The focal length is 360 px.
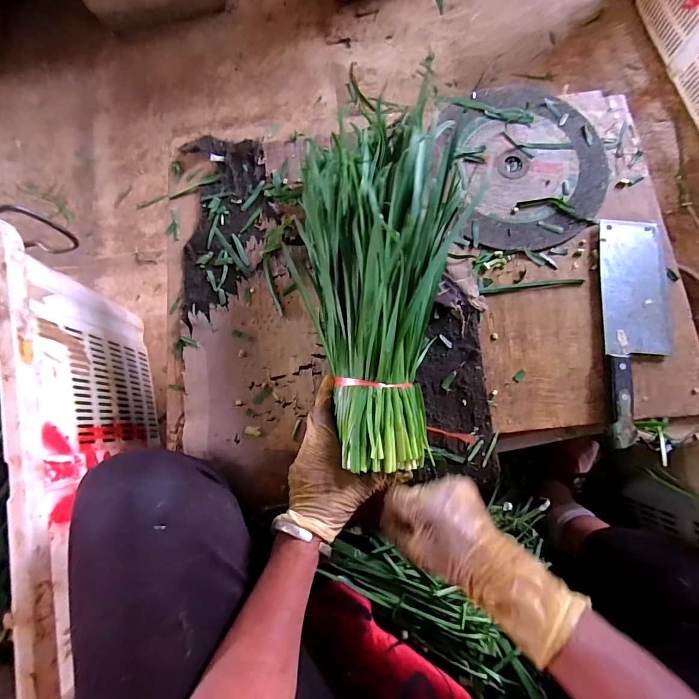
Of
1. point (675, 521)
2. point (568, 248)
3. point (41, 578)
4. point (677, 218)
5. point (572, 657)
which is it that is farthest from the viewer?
point (677, 218)

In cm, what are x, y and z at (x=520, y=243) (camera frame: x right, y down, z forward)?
(22.4, -13.9, 47.0)

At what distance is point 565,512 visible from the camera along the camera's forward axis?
1.753 feet

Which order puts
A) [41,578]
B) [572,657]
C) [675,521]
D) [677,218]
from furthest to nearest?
[677,218] → [675,521] → [41,578] → [572,657]

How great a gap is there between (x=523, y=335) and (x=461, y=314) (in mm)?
84

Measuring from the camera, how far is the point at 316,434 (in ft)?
1.236

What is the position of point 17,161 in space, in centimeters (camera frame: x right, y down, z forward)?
(-76.3, -43.2, 82.0)

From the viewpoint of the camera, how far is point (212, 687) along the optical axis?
26.3cm

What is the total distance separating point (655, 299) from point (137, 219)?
0.945 meters

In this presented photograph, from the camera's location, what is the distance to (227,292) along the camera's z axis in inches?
18.46

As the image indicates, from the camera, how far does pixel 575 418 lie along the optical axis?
438 millimetres

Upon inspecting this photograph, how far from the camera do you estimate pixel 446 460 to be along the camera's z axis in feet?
1.399

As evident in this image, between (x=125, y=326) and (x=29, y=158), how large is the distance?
53.4 cm

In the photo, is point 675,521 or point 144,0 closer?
point 675,521

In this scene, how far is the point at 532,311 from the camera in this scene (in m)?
0.460

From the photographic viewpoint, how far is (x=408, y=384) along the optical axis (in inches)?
15.00

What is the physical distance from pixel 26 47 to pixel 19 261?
0.831 m

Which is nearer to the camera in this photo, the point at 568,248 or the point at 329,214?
the point at 329,214

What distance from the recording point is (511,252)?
1.539 ft

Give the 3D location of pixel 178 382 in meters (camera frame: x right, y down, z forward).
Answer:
(-0.216, 0.042, 0.453)

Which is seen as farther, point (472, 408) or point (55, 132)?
point (55, 132)

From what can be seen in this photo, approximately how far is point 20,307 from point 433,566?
1.706 ft

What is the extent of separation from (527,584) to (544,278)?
0.352 meters
